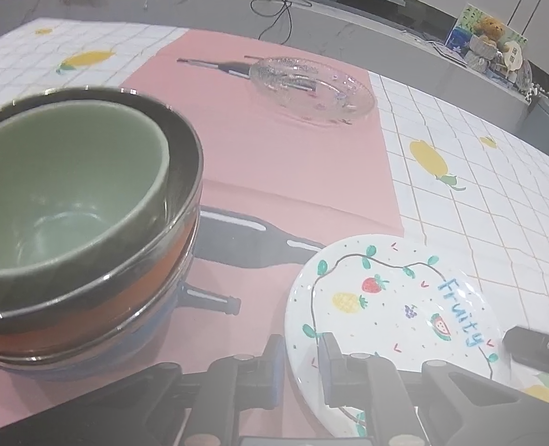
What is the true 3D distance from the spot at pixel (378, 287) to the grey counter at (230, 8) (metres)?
1.388 m

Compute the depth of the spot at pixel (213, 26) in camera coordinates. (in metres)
1.277 m or so.

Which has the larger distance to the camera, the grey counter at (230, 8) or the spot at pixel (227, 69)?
Probably the grey counter at (230, 8).

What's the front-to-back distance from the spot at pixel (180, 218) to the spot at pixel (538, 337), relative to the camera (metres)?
0.057 m, approximately.

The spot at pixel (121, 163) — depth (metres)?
The spot at pixel (121, 163) sits about 0.133 m away.

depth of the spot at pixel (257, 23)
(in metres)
Its depth is about 1.248 m.

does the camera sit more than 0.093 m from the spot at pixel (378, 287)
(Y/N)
Y

